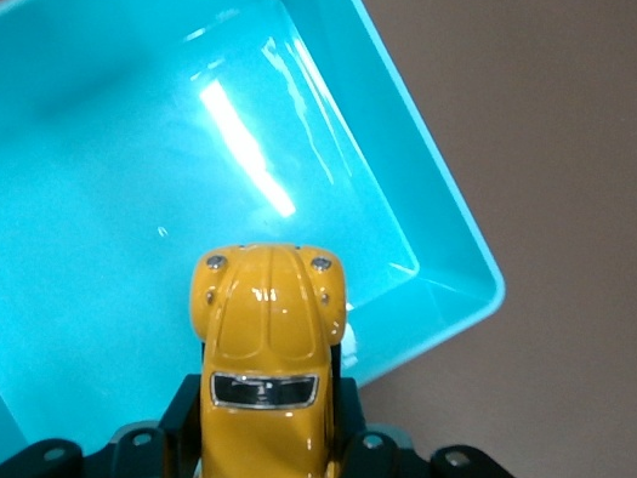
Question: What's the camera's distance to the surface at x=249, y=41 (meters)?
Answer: 0.327 m.

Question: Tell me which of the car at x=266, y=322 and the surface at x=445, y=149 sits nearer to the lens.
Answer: The car at x=266, y=322.

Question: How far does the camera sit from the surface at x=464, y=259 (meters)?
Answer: 0.268 m.

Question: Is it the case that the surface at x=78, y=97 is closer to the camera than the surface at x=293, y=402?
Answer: No.

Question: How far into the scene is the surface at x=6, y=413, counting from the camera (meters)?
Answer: 0.312 m.

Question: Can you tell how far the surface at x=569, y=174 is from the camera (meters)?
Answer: 0.351 m.

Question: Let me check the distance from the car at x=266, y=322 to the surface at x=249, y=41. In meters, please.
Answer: 0.253 m.

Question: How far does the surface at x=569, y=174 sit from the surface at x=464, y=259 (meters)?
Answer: 0.144 m.

